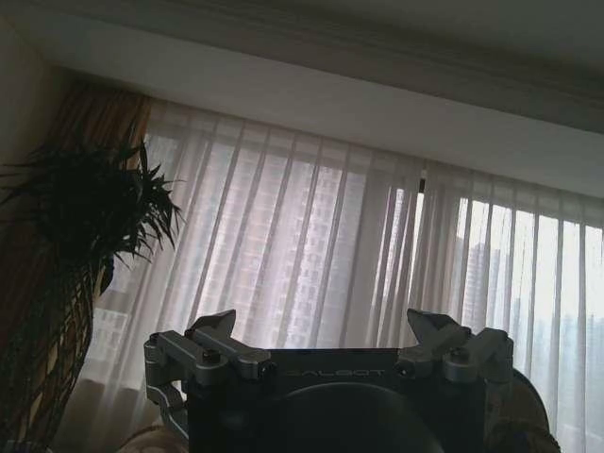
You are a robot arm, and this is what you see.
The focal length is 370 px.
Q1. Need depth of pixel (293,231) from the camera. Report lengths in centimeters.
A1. 248.0 cm

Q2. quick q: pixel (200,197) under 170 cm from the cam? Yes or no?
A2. no

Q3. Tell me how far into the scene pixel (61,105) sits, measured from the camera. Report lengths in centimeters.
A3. 238.6 cm

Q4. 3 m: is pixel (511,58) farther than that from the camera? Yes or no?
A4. no

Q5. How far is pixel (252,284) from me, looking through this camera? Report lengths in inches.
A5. 93.9 in

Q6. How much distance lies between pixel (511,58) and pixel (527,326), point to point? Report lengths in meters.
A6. 1.704 m

